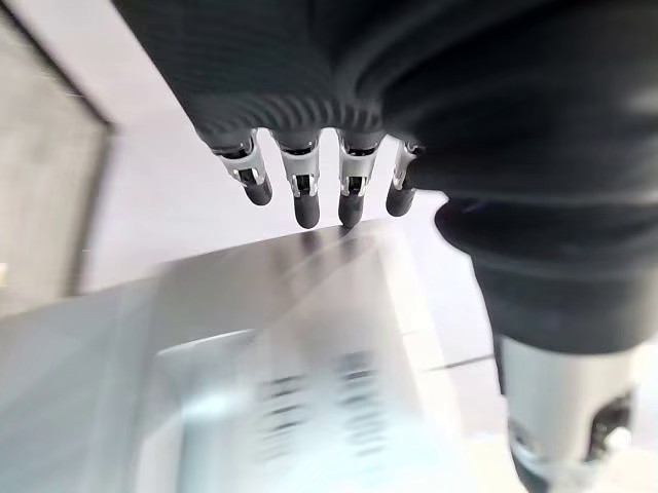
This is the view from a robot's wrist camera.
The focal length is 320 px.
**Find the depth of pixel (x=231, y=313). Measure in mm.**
Approximately 158 mm

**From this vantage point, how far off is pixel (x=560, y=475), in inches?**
Approximately 3.5 in

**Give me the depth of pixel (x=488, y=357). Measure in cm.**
Approximately 63.3 cm

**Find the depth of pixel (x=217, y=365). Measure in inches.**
Approximately 5.9 in

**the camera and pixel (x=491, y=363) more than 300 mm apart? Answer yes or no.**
Yes

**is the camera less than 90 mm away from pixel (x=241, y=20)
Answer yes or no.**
Yes

